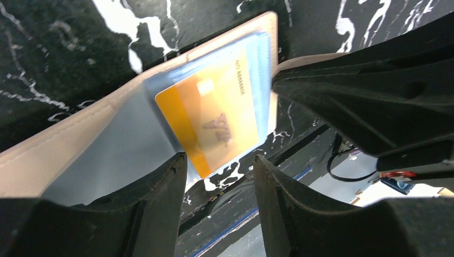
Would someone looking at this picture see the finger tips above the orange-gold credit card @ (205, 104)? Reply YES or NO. NO.
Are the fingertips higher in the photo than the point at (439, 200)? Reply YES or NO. YES.
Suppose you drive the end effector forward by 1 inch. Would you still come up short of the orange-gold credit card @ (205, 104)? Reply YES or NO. NO.
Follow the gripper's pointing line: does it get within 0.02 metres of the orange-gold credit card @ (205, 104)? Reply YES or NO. NO.
